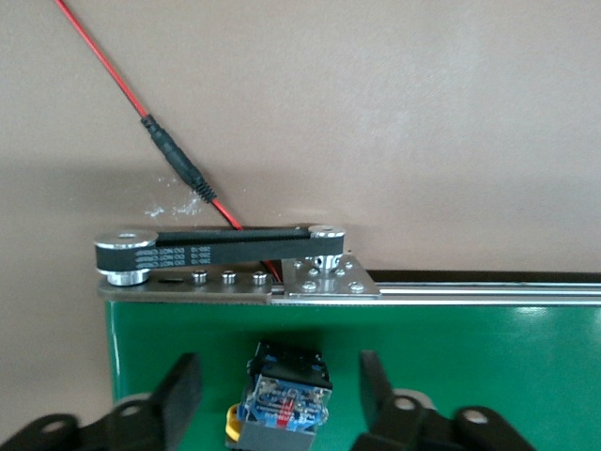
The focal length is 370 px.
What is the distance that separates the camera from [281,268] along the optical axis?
21.7cm

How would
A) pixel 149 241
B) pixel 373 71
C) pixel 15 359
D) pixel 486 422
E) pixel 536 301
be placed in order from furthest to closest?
pixel 15 359 → pixel 373 71 → pixel 536 301 → pixel 149 241 → pixel 486 422

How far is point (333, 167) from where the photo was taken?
229 mm

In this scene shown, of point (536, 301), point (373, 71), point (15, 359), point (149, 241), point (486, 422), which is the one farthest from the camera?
point (15, 359)

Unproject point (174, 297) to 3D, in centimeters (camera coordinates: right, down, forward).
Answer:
(-6.0, 3.2, 16.9)

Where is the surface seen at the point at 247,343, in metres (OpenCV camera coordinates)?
(-0.028, 0.056, 0.178)

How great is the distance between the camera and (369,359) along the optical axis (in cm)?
14.5

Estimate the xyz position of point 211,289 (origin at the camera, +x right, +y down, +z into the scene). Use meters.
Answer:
(-0.044, 0.029, 0.173)

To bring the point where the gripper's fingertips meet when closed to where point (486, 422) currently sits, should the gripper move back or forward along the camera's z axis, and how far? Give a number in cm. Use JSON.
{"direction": "back", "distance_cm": 6.5}

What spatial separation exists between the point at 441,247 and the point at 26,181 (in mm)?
265

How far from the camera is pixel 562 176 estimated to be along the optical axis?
249mm

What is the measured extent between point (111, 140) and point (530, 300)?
0.821 ft

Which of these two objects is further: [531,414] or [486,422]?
[531,414]

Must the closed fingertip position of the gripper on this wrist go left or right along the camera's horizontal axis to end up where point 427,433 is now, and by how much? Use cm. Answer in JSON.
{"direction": "right", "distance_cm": 4.6}

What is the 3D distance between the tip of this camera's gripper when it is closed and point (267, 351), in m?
0.01

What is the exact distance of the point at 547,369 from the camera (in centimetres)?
20.1

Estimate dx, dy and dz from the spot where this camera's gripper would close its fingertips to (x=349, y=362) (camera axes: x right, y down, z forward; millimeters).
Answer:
(34, 6, 22)

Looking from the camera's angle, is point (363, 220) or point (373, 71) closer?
point (373, 71)

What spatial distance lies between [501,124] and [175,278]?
8.65 inches

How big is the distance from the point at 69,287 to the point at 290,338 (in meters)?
0.15

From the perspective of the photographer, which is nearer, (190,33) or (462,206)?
(190,33)

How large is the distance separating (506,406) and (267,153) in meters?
0.20

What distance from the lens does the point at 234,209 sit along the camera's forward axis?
0.23 metres

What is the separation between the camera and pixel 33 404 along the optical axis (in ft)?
0.81

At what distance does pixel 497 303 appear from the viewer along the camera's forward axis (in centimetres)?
18.8

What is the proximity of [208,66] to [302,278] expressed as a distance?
13.1 centimetres

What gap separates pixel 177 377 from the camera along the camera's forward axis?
13.2 centimetres
